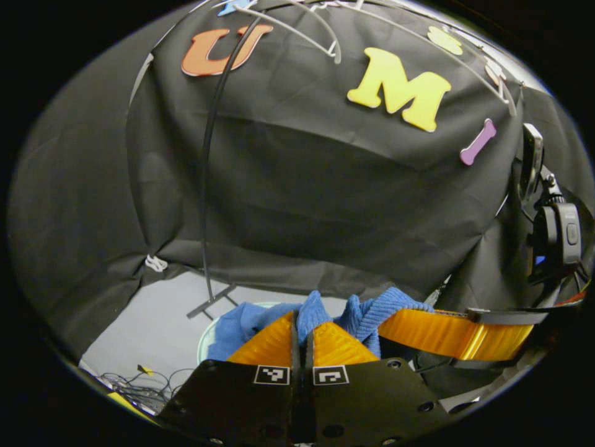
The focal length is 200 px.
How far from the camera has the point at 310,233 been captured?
70.0 centimetres

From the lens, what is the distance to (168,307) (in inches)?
23.16

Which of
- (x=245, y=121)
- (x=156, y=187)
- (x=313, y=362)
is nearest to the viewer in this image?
(x=313, y=362)

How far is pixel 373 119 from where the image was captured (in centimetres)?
47.9

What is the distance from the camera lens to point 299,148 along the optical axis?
54.4 centimetres

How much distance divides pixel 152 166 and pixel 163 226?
29.3cm

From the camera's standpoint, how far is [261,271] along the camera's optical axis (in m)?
0.732

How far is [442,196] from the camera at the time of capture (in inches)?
22.22

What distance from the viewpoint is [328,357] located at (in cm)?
7.8

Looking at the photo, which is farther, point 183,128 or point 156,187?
point 156,187

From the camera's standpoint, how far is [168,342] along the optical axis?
0.464m

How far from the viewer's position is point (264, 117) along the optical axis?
0.489 metres

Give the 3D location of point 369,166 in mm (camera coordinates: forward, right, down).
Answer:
(559, 218, -202)

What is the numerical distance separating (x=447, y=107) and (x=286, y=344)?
2.611 ft

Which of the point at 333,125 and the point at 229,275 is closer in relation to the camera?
the point at 333,125

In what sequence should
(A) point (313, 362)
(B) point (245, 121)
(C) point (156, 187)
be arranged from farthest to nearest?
1. (C) point (156, 187)
2. (B) point (245, 121)
3. (A) point (313, 362)

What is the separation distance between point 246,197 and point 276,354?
0.602 metres

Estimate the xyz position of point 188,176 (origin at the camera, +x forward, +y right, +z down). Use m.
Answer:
(0.608, -0.387, -0.189)

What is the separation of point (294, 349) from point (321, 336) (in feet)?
0.077

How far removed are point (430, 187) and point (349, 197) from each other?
0.982 ft

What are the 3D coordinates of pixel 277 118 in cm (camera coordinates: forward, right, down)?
(49.3, -5.8, -34.1)

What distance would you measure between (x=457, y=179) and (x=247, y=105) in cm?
73.5

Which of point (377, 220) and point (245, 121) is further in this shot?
point (377, 220)
